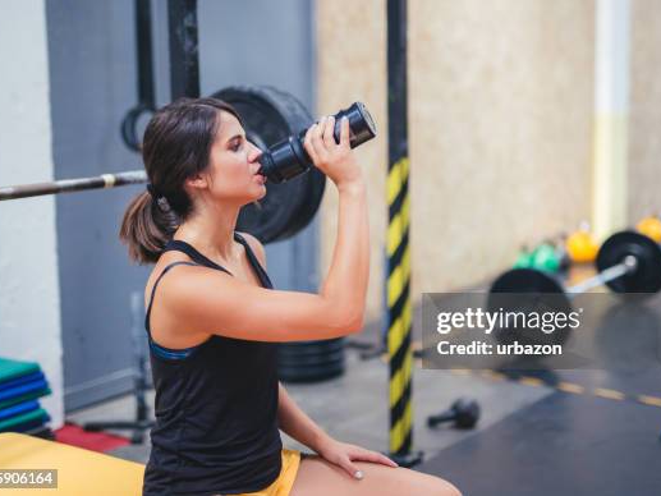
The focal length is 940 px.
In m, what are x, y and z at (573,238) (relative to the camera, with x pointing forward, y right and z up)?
(5.78, 1.50, 0.06)

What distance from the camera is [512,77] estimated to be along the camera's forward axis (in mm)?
5544

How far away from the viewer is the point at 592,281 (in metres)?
4.31

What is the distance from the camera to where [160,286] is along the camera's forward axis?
1.36m

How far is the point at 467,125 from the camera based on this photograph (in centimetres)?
517

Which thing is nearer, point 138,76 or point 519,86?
point 138,76

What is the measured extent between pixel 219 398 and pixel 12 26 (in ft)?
5.79

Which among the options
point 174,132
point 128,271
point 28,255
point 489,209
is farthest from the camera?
point 489,209

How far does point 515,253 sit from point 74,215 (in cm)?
326

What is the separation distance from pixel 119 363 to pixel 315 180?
158 centimetres

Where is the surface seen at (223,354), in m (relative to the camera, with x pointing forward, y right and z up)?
(1.39, -0.16, -0.16)

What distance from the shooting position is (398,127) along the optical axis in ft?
8.47

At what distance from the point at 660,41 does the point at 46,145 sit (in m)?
5.90

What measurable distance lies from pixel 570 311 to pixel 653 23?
4.18 m

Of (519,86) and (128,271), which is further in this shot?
(519,86)

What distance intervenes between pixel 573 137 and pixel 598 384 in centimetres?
325

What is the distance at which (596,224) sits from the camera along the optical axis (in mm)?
6751

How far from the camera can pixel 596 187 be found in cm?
670

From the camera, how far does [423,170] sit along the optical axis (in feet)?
15.9

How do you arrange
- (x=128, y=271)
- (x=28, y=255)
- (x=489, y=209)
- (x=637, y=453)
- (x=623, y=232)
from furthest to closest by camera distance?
(x=489, y=209)
(x=623, y=232)
(x=128, y=271)
(x=28, y=255)
(x=637, y=453)

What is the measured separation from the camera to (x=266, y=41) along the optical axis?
3.90 metres

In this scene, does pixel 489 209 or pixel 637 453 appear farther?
pixel 489 209

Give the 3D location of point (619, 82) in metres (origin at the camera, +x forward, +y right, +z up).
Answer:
(6.57, 2.03, 1.16)
